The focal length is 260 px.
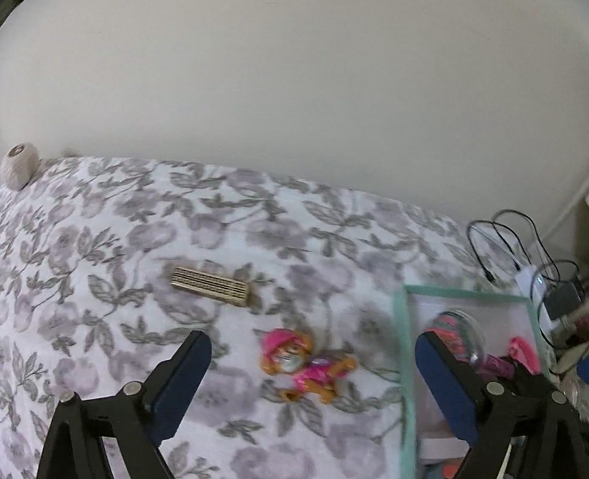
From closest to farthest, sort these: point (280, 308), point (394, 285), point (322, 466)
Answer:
point (322, 466) → point (280, 308) → point (394, 285)

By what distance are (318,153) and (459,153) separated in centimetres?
22.6

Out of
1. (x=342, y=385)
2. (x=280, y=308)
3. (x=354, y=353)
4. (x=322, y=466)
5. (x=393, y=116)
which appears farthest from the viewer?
(x=393, y=116)

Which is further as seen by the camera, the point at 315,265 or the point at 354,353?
the point at 315,265

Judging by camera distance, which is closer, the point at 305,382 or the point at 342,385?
the point at 305,382

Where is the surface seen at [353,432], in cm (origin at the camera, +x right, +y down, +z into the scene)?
(4.9, 16.7, 17.8)

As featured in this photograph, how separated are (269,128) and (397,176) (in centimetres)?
21.3

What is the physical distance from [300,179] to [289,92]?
0.432 ft

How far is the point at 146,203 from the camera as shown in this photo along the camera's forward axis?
325 mm

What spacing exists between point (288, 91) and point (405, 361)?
0.36 meters

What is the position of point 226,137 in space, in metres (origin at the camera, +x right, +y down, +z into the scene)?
(-0.109, -0.162, 0.383)

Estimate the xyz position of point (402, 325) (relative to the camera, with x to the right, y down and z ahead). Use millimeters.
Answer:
(105, 83, 229)

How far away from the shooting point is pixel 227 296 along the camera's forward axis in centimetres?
23.9

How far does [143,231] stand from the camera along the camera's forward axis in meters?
0.29

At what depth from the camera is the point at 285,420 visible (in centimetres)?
18.2

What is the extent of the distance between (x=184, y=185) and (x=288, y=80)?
8.17 inches

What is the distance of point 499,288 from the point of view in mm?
296

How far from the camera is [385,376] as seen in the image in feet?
0.70

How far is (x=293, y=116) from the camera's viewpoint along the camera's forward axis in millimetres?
349

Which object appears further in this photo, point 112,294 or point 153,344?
point 112,294

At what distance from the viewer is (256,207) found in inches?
13.27

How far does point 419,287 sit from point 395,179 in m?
0.21

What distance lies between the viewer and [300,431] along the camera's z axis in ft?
0.58
